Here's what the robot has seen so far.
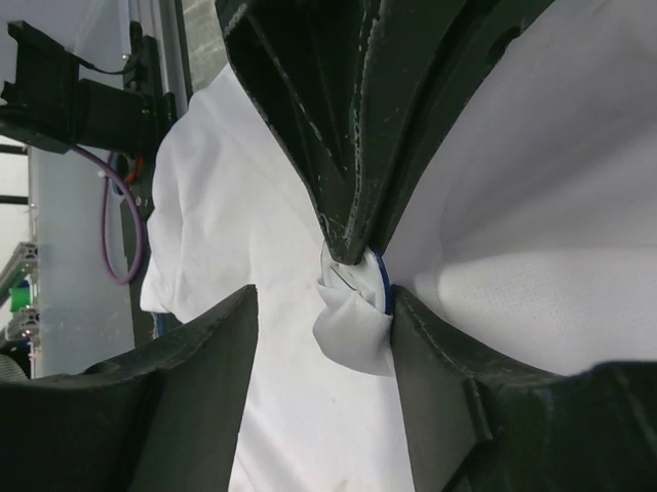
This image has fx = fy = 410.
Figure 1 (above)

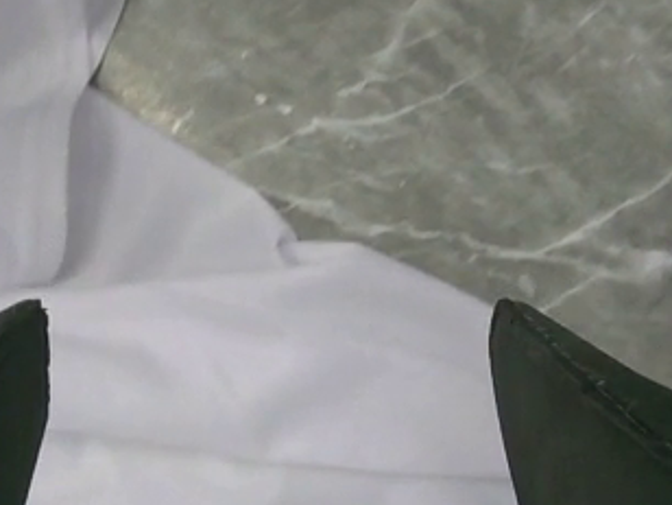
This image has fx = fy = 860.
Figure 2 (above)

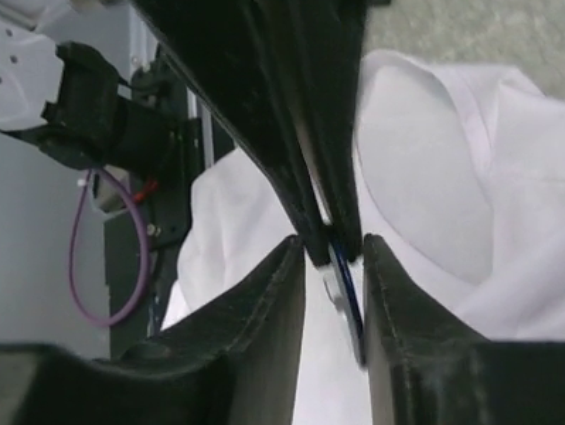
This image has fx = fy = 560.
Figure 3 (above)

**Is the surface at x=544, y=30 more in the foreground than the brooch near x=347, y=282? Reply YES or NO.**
NO

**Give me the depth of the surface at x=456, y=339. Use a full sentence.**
From the lens, the surface at x=456, y=339 is about 7.7 cm away.

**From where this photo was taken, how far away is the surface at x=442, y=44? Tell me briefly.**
The depth of the surface at x=442, y=44 is 40.0 cm.

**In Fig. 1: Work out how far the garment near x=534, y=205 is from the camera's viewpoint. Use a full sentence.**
Looking through the camera, the garment near x=534, y=205 is about 16.6 cm away.

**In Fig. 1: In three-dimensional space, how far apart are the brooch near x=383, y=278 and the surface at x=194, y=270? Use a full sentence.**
Measured point to point, the brooch near x=383, y=278 and the surface at x=194, y=270 are 21.6 cm apart.

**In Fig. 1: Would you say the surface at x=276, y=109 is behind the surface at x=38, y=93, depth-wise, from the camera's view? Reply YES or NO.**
NO

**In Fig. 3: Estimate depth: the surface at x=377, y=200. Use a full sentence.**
Measured from the camera, the surface at x=377, y=200 is 40.4 cm away.

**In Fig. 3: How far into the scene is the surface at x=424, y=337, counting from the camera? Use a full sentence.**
The surface at x=424, y=337 lies at roughly 7.9 cm from the camera.

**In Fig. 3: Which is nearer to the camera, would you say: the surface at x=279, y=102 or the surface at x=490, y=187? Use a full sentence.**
Measured from the camera, the closer of the surface at x=279, y=102 and the surface at x=490, y=187 is the surface at x=279, y=102.

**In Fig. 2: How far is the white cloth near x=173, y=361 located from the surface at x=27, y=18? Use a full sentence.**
The straight-line distance between the white cloth near x=173, y=361 and the surface at x=27, y=18 is 14.0 cm.

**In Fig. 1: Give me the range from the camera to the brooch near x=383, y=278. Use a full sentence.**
The brooch near x=383, y=278 lies at roughly 13.1 cm from the camera.

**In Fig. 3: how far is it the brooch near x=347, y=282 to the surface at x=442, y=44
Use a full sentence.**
The distance from the brooch near x=347, y=282 to the surface at x=442, y=44 is 30.7 cm.

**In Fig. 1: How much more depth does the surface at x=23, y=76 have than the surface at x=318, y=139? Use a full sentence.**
The front-to-back separation from the surface at x=318, y=139 back to the surface at x=23, y=76 is 18.9 cm.

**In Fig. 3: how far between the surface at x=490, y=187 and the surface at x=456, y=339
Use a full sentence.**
Taking depth into account, the surface at x=490, y=187 and the surface at x=456, y=339 are 30.0 cm apart.

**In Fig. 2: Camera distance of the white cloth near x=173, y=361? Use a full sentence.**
The distance from the camera to the white cloth near x=173, y=361 comes out to 31.1 cm.

